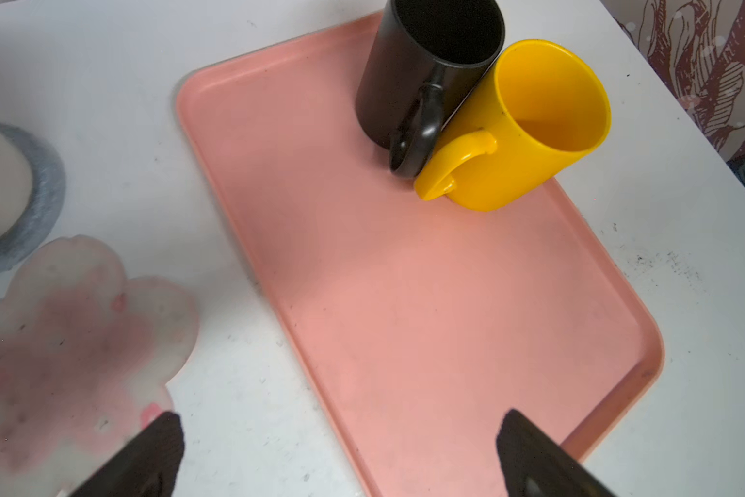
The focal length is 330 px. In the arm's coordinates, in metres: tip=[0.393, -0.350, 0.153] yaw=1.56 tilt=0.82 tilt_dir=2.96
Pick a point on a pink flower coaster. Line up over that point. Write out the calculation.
Pink flower coaster: at (45, 372)
Where the gripper would land: (297, 390)
Gap right in the image ≈ -0.153 m
Gap up in the image ≈ 0.012 m
Image right, in the arm's axes = (cos(yaw), sin(yaw)) = (cos(1.56), sin(1.56)) = (0.011, 1.000)
Image up, in the arm's axes = (-sin(yaw), cos(yaw)) = (-1.000, 0.011)
Move = gap right · image right + gap up · image up = -0.153 · (0.011, 1.000) + 0.012 · (-1.000, 0.011) = (-0.014, -0.153) m
Target = tip + move = (0.393, -0.350) + (-0.014, -0.153) = (0.379, -0.503) m
Distance to move = √((-0.014)² + (-0.153)²) = 0.154 m
Lined up before the move (within 0.02 m)? 0.154 ≥ 0.02, so no
